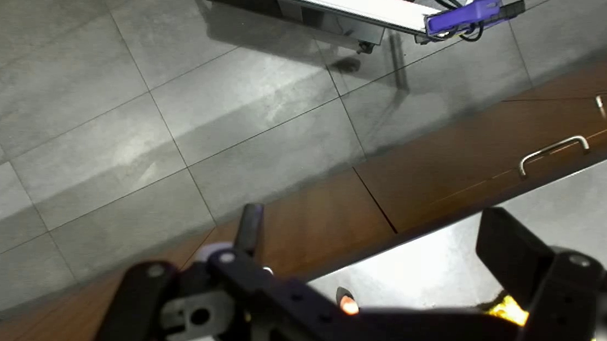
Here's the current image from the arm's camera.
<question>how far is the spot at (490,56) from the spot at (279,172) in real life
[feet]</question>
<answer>2.8 ft.</answer>
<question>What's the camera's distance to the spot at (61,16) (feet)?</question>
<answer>4.8 ft.</answer>
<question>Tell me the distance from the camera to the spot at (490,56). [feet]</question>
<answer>4.6 ft.</answer>
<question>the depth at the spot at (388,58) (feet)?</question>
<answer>4.7 ft.</answer>
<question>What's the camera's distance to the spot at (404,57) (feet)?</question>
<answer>4.7 ft.</answer>
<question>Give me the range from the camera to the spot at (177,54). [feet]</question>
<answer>4.8 ft.</answer>
